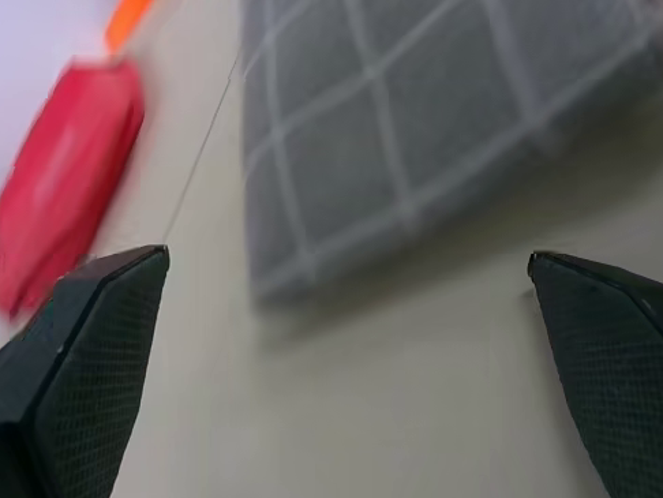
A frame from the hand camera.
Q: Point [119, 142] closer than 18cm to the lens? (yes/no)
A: no
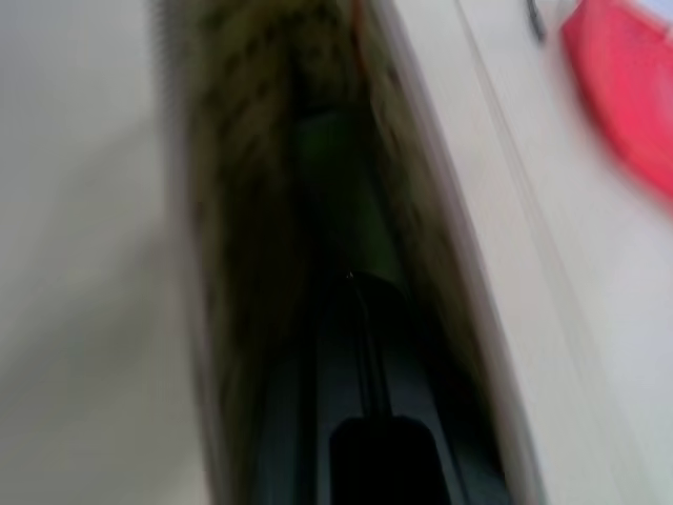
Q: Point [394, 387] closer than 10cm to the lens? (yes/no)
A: yes
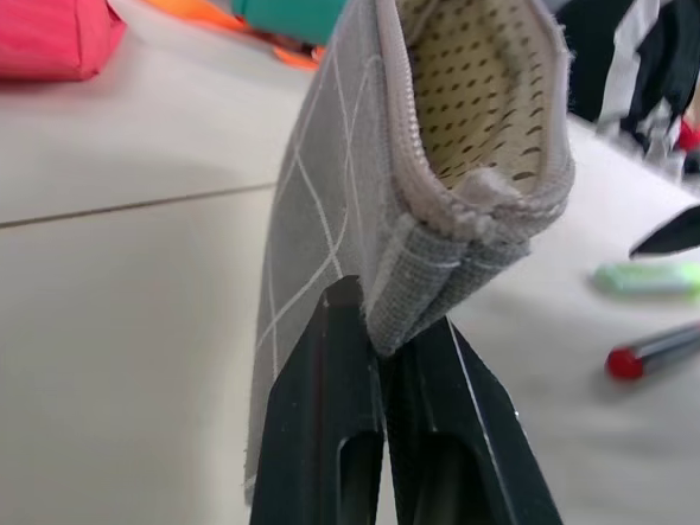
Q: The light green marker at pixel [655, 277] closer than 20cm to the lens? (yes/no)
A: no
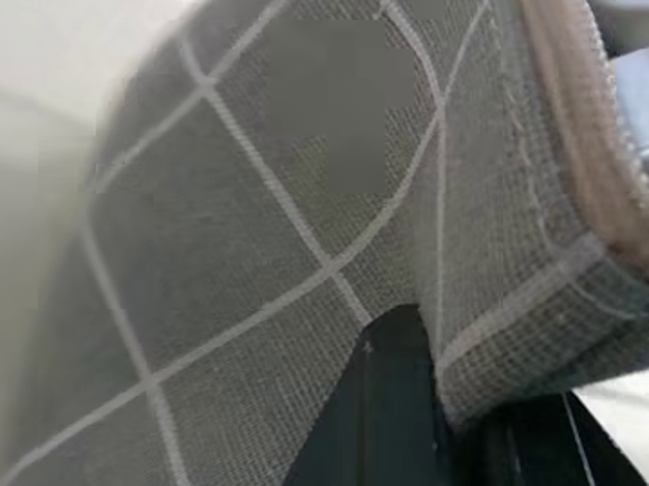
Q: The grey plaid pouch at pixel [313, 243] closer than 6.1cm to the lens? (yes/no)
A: no
